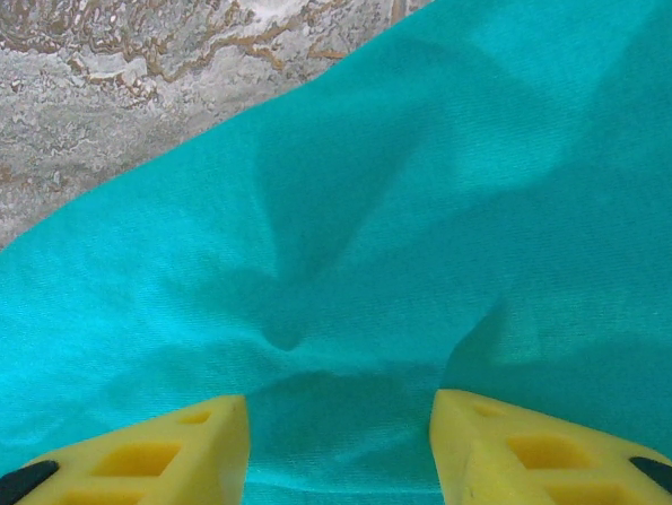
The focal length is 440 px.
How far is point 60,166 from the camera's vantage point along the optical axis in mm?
133

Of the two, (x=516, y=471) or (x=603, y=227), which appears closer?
(x=516, y=471)

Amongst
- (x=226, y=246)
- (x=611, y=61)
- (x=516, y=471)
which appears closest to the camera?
(x=516, y=471)

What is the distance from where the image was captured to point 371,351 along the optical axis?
0.097 meters

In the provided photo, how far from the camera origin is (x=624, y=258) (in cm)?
8.2

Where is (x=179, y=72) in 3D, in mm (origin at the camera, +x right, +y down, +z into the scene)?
(-42, -48, 116)

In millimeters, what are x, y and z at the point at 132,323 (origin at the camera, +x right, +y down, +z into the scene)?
(-55, 19, 118)

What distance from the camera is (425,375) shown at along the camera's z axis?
0.315 feet

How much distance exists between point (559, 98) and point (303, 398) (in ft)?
0.277

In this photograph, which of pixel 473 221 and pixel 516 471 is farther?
pixel 473 221

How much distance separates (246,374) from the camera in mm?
109

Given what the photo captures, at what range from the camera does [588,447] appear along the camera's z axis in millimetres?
66

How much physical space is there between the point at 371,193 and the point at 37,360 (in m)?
0.111

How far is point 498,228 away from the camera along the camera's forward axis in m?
0.089

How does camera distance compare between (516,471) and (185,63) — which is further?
(185,63)

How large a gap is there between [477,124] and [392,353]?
0.051 metres

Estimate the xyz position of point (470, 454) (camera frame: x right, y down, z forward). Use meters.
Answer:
(0.022, 0.033, 0.073)

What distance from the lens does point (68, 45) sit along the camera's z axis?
5.10 inches

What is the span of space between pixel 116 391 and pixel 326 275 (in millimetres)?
73

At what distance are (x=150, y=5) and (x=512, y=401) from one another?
134 millimetres

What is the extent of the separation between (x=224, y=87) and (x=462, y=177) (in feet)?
0.211

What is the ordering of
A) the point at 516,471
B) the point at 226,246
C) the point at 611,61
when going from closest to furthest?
the point at 516,471 → the point at 611,61 → the point at 226,246

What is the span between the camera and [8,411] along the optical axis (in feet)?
0.450
